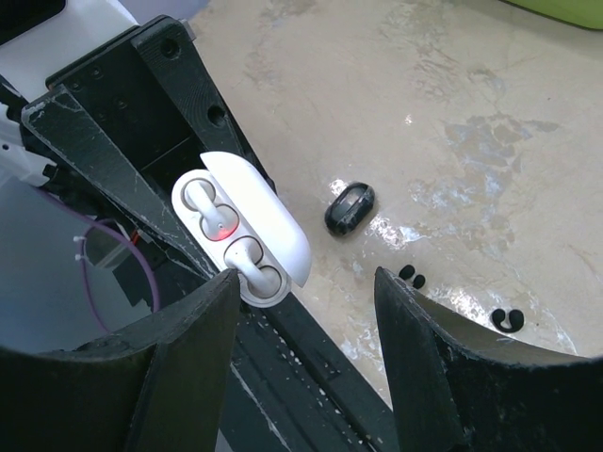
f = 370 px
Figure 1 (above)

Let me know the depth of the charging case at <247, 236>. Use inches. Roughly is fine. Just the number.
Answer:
6
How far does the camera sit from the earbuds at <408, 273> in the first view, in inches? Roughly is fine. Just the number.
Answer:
15
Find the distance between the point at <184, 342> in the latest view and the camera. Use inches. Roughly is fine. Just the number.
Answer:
3
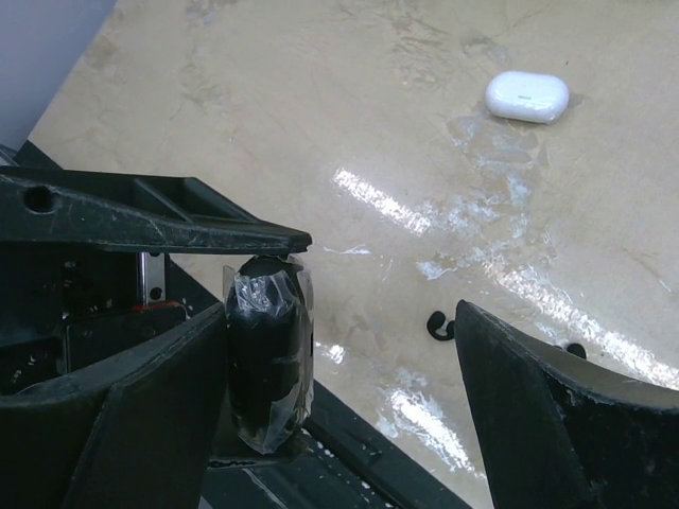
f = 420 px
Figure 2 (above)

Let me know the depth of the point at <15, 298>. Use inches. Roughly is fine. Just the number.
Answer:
6
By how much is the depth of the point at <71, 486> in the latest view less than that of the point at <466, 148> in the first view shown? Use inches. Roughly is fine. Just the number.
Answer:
14
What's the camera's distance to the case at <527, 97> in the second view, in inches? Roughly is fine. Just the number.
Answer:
14
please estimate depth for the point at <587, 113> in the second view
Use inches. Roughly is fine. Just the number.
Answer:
14
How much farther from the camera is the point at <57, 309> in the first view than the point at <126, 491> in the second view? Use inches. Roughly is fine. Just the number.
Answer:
17
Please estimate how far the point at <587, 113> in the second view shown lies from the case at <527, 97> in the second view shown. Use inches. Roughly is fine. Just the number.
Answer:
2
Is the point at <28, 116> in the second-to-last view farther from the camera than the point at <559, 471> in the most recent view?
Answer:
Yes
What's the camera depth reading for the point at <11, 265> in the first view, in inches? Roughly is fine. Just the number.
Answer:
22
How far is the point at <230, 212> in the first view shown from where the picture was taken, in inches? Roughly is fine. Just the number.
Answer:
6
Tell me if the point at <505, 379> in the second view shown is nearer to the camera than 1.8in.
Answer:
No
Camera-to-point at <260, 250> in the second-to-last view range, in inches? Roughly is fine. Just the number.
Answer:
6
